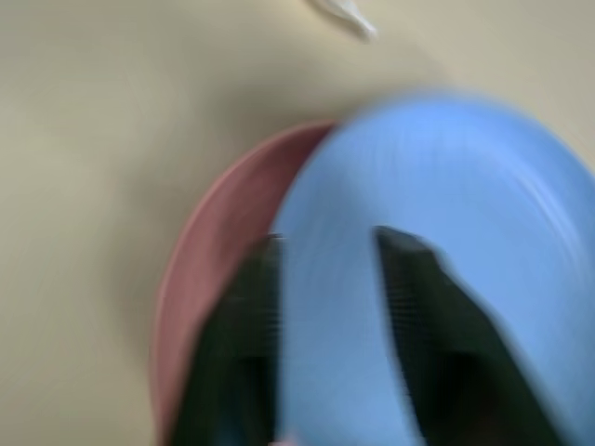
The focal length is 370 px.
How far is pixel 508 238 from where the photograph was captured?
186mm

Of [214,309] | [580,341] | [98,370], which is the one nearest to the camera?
[214,309]

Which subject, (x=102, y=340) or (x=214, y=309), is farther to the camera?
(x=102, y=340)

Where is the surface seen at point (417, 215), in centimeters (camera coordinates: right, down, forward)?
(5.8, -0.3, 17.1)

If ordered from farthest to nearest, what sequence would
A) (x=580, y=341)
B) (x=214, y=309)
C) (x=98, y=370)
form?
1. (x=580, y=341)
2. (x=98, y=370)
3. (x=214, y=309)

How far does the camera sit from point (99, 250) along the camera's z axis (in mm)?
143

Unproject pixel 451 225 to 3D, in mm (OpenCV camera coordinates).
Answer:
(77, 2, 177)

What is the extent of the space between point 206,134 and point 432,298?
0.130m

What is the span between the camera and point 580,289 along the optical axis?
192mm

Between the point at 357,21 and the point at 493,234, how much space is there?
13.8 cm

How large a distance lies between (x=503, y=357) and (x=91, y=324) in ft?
0.448

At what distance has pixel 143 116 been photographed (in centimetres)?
15.7

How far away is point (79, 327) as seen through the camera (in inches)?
5.36

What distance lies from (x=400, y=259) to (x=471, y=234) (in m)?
0.120

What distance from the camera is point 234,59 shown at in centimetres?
17.8

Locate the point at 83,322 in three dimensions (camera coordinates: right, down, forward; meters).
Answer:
(-0.079, 0.038, 0.137)

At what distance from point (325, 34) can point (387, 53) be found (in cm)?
4.0

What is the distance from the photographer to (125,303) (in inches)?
5.62

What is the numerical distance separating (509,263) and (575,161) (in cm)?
6.4

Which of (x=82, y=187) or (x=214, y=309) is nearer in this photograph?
(x=214, y=309)

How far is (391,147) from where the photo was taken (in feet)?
0.532

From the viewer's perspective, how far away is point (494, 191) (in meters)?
0.184

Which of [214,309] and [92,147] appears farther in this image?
[92,147]
